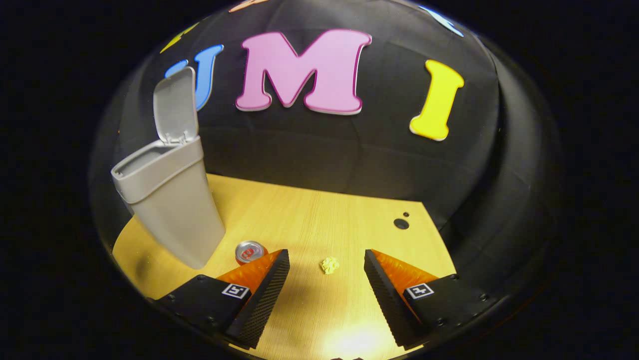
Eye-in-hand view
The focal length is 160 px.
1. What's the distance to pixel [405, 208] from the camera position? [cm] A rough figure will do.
54
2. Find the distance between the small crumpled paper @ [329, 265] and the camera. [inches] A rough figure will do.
12
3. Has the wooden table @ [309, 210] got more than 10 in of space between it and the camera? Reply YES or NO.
YES
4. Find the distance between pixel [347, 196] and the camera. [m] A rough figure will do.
0.58
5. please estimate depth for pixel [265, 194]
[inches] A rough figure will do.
21
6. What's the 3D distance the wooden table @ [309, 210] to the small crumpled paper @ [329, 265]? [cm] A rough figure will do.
22
